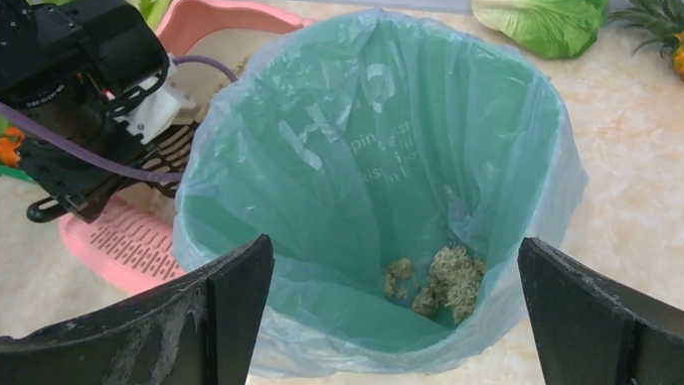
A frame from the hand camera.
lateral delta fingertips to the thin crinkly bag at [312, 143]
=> Left 0.072 m
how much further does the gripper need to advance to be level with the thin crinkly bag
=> 0.175 m
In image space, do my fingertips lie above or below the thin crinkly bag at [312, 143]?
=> Below
